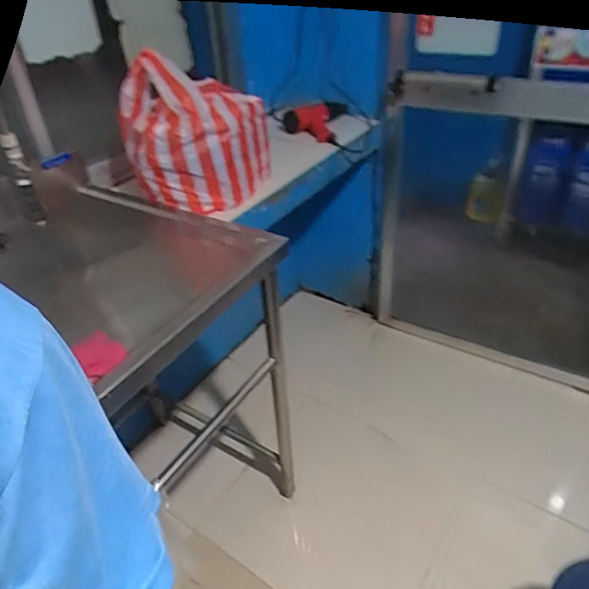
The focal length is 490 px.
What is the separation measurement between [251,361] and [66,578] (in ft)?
4.717

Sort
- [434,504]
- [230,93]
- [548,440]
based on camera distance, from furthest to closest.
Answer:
[548,440]
[434,504]
[230,93]

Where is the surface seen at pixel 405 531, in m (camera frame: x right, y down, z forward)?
(0.343, 0.735, 1.527)

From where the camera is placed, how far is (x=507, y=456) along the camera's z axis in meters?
1.798

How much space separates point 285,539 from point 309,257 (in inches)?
40.40

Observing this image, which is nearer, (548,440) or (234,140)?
(234,140)

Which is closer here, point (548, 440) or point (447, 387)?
point (548, 440)

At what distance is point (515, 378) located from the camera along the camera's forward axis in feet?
5.618

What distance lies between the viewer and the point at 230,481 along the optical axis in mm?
1595

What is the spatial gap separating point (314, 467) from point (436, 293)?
2.726 feet

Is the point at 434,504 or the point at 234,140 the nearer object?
the point at 234,140

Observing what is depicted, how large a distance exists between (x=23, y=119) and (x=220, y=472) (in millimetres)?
1157

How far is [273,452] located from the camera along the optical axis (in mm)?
1414

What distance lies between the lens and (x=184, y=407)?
1.533 meters

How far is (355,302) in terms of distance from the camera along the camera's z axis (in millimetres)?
2014

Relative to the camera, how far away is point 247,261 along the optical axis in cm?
93.1

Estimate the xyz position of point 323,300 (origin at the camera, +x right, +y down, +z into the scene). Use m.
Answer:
(0.124, 0.027, 2.078)

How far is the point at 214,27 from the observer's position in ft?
5.313

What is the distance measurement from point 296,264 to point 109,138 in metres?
0.994

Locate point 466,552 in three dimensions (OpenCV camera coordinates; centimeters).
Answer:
(49.7, 74.7, 142.3)

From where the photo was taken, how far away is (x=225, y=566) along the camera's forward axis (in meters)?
1.311

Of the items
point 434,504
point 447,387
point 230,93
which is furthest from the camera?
point 447,387

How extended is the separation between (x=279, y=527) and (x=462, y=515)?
564 mm
